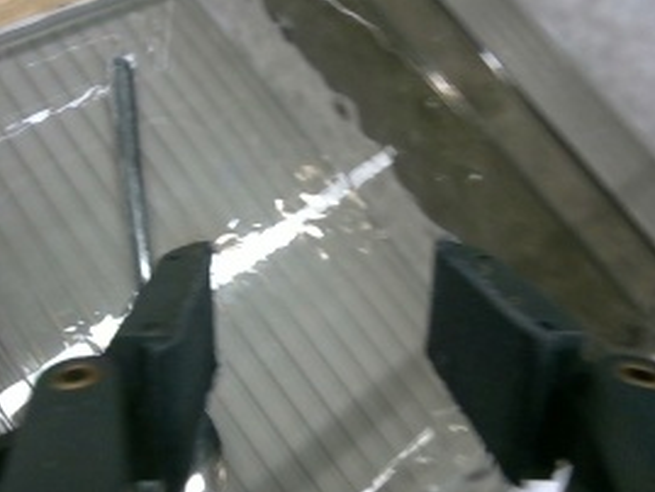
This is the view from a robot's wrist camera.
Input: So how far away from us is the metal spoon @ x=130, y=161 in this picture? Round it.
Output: ~21cm
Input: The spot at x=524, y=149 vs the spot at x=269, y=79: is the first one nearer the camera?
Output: Yes
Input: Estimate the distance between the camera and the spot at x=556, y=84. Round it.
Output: ~31cm
